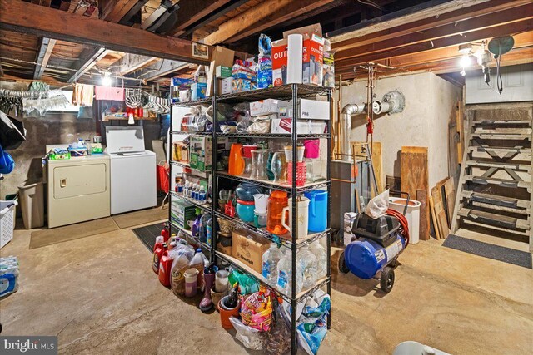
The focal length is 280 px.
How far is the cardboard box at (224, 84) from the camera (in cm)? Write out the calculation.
Edge pixels: (225, 78), (225, 94)
True span ≈ 13.9 cm
Span in the image = 94 − 78 = 16 px
Distance from the camera = focal length × true span ÷ span in the image = 280 × 13.9 ÷ 16 = 243.2 cm
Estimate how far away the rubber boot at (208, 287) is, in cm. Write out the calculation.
Edge pixels: (207, 266), (205, 312)
True span ≈ 39.1 cm
Span in the image = √((207 − 205)² + (312 − 266)²) = 46 px
Distance from the camera = focal length × true span ÷ span in the image = 280 × 39.1 ÷ 46 = 238.0 cm
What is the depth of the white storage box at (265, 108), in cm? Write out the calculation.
Edge pixels: (249, 106), (280, 101)
True span ≈ 22.5 cm
Span in the image = √((280 − 249)² + (106 − 101)²) = 31 px
Distance from the camera = focal length × true span ÷ span in the image = 280 × 22.5 ÷ 31 = 203.2 cm
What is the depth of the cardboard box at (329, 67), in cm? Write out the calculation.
Edge pixels: (328, 51), (328, 87)
True span ≈ 24.7 cm
Span in the image = 87 − 51 = 36 px
Distance from the camera = focal length × true span ÷ span in the image = 280 × 24.7 ÷ 36 = 192.1 cm
